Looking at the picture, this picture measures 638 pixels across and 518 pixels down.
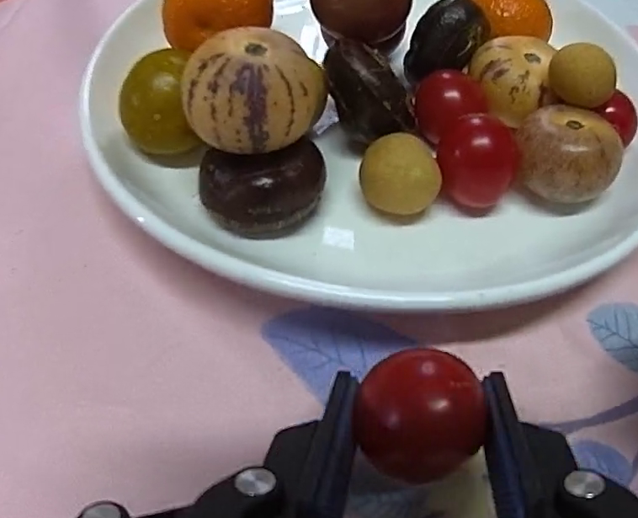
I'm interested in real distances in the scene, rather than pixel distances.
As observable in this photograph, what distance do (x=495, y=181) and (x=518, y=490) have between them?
0.373 ft

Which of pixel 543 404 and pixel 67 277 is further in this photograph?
pixel 67 277

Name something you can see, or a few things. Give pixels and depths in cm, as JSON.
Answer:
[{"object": "small glossy red cherry tomato", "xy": [420, 424], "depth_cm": 9.8}]

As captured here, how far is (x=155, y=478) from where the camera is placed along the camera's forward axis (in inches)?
5.22

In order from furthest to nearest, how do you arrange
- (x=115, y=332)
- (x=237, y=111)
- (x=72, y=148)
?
(x=72, y=148)
(x=115, y=332)
(x=237, y=111)

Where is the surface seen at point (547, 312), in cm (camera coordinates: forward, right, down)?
(16.1, 7.6, 1.8)

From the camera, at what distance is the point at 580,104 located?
16.8cm

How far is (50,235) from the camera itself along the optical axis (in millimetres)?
182

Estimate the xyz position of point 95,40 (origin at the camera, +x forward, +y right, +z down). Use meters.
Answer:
(0.259, -0.133, -0.122)

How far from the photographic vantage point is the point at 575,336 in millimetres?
155

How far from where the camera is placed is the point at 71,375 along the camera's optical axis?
15.0 cm

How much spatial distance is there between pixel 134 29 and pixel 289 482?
21.1 cm

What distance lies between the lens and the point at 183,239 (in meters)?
0.136

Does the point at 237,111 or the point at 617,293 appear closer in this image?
the point at 237,111

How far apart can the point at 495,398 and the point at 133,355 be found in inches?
4.31

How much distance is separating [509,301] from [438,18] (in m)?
0.122

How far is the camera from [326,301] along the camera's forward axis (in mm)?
127

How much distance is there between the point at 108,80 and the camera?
0.193 m
